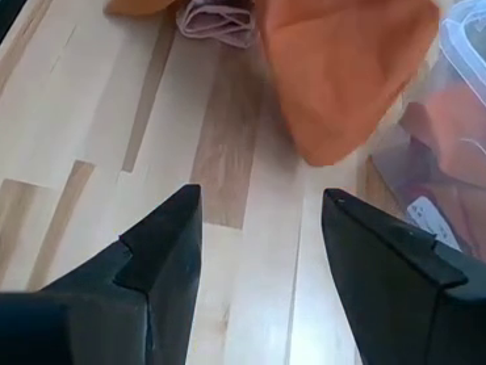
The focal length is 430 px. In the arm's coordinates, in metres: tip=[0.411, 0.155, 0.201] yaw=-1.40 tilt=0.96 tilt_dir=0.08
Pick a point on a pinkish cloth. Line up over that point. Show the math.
Pinkish cloth: at (218, 4)
Where the gripper would land: (199, 334)
Gap right in the image ≈ 0.004 m
Gap up in the image ≈ 0.262 m
Image right, in the arm's axes = (cos(yaw), sin(yaw)) = (cos(-1.40), sin(-1.40)) = (0.170, -0.985)
Image up, in the arm's axes = (-sin(yaw), cos(yaw)) = (0.985, 0.170)
Move = gap right × image right + gap up × image up = 0.004 × (0.170, -0.985) + 0.262 × (0.985, 0.170) = (0.259, 0.041) m
Goal = tip + move = (0.411, 0.155) + (0.259, 0.041) = (0.670, 0.196) m
Distance to move = √(0.259² + 0.041²) = 0.262 m
Lined up before the move (within 0.02 m)? 0.262 ≥ 0.02, so no
